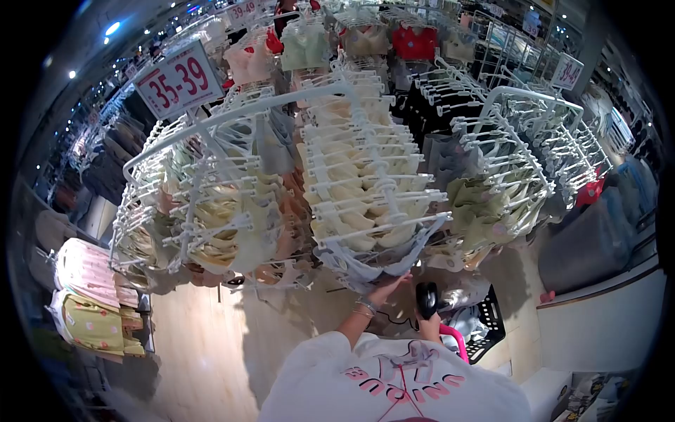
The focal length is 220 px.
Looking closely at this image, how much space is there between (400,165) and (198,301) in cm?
186.0

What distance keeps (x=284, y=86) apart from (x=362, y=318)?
165.6 centimetres

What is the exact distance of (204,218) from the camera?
22.76 inches

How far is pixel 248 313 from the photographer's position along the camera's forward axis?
1409 millimetres

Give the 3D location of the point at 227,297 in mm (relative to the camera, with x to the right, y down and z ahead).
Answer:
(-893, 619, 1447)

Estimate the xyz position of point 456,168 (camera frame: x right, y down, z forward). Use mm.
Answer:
(335, -147, 559)

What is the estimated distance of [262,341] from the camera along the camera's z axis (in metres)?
1.309

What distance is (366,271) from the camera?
48.2 centimetres

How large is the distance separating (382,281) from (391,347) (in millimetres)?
183

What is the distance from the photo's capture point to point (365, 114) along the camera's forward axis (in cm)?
45.4

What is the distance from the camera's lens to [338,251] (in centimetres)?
42.4

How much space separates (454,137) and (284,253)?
0.720 metres

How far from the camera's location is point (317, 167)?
45.9cm

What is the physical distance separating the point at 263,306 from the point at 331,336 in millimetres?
1171

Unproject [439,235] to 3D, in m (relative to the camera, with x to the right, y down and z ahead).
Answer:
(0.510, 0.091, 1.048)

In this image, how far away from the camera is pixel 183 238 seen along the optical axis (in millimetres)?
342

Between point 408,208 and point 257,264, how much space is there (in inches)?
16.09

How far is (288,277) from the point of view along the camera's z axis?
0.779m
